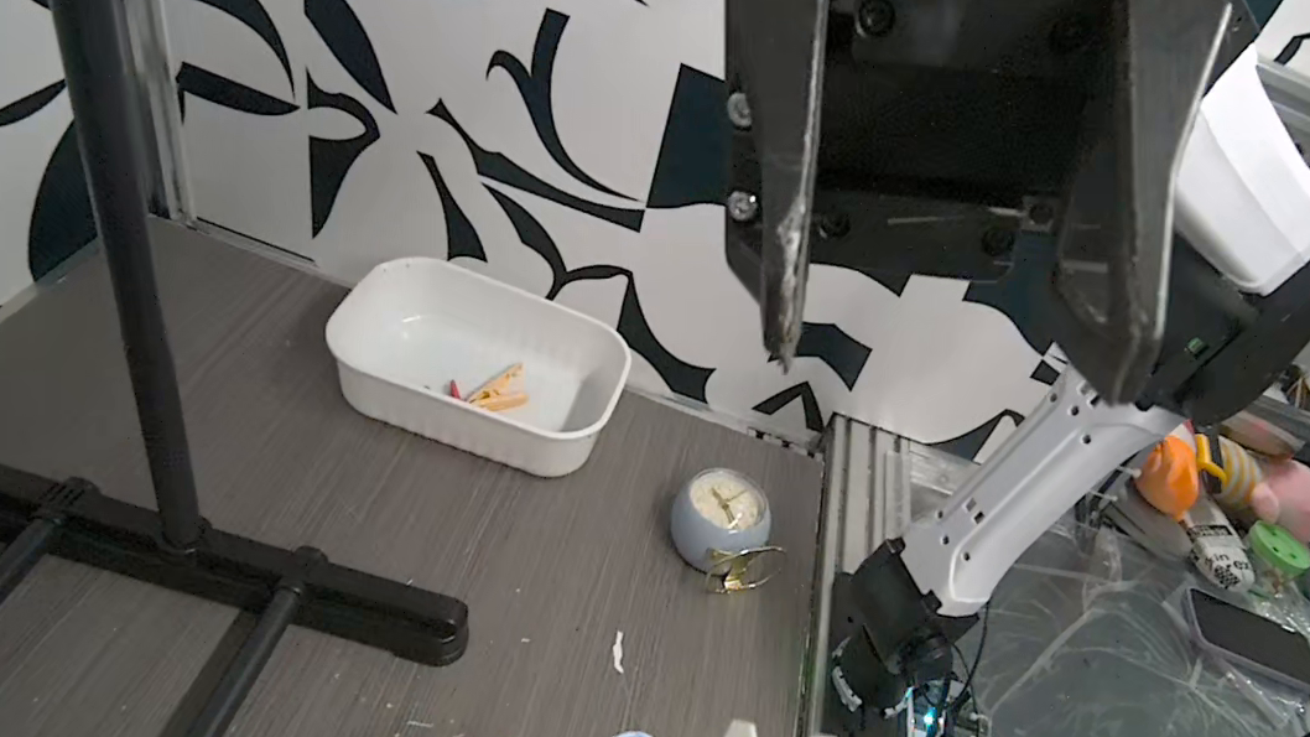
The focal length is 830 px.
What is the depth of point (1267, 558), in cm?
94.4
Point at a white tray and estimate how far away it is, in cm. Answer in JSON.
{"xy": [426, 327], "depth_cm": 80.4}
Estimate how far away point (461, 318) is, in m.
0.812
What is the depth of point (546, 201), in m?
0.803
